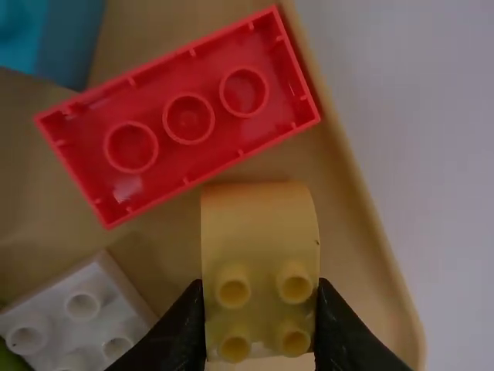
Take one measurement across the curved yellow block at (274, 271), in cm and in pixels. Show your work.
Physical span ~ 3.2 cm
Edge pixels: (202, 275), (319, 270)
Span in pixels = sqrt((319 - 202)**2 + (275 - 270)**2) = 117 px
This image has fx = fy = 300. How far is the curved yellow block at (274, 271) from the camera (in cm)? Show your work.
Depth = focal length * physical span / span in pixels = 300 * 3.2 / 117 = 8.2 cm
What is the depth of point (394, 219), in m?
0.11
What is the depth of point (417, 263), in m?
0.12
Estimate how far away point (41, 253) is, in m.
0.09
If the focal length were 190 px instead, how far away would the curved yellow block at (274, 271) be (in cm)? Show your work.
Depth = focal length * physical span / span in pixels = 190 * 3.2 / 117 = 5.2 cm
